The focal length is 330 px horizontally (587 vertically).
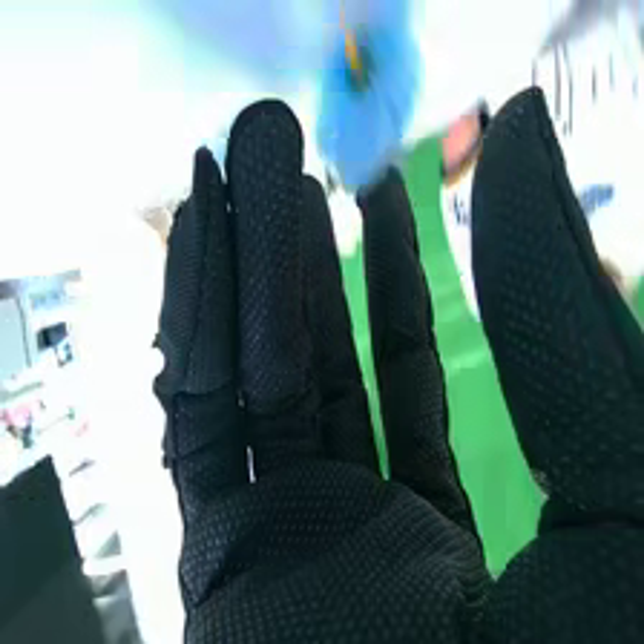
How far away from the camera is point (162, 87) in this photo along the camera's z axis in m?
0.102

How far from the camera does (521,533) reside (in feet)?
4.399

